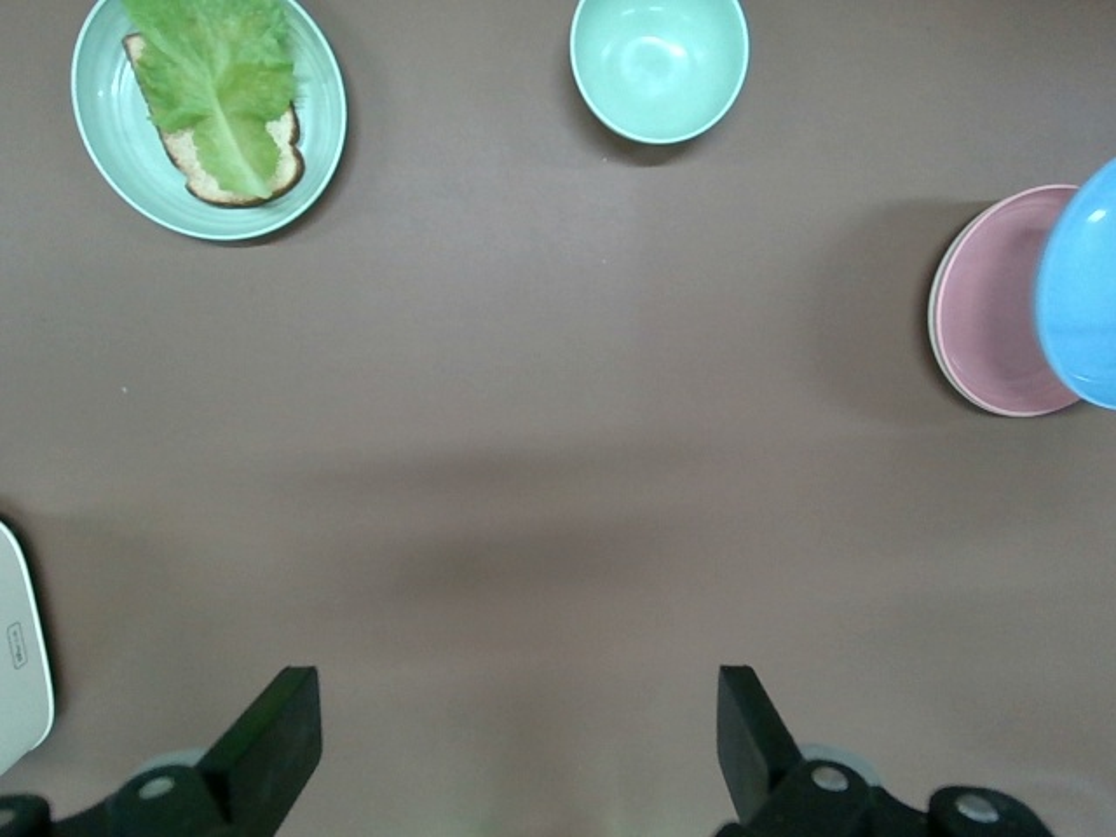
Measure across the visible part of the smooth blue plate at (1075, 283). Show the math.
Physical size ≈ 14.3 cm
Edges: (1075, 196), (1075, 391)
Size in pixels = 391 − 196 = 195 px
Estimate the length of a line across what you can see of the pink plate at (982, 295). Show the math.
Physical size ≈ 18.6 cm
Edges: (1001, 201), (1003, 414)
Size in pixels = √((1003 − 1001)² + (414 − 201)²) = 213 px
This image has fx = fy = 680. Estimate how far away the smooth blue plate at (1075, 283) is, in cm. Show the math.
Distance from the camera = focal length × physical size / size in pixels = 680 × 14.3 / 195 = 49.9 cm
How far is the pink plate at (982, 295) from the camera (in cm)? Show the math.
Distance from the camera = focal length × physical size / size in pixels = 680 × 18.6 / 213 = 59.4 cm
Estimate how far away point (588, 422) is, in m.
0.60
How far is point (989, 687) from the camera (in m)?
0.68
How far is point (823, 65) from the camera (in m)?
0.56
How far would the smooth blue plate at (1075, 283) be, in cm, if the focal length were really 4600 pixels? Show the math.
Distance from the camera = focal length × physical size / size in pixels = 4600 × 14.3 / 195 = 337.3 cm
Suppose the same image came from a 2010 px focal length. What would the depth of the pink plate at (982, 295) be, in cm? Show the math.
Distance from the camera = focal length × physical size / size in pixels = 2010 × 18.6 / 213 = 175.5 cm
